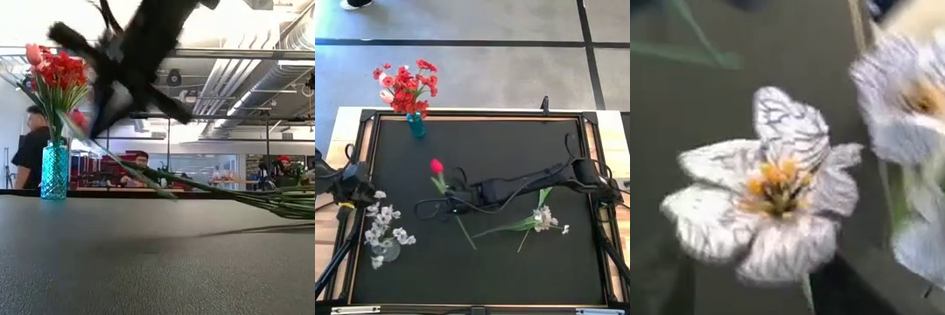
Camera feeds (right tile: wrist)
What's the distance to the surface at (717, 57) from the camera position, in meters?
about 0.474 m
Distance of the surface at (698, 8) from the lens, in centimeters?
about 49.5 cm
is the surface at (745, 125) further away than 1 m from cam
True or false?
false
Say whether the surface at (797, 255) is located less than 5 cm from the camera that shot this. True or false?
false
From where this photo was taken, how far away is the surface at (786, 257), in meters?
about 0.088 m
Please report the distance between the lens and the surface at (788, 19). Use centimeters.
about 55.9 cm
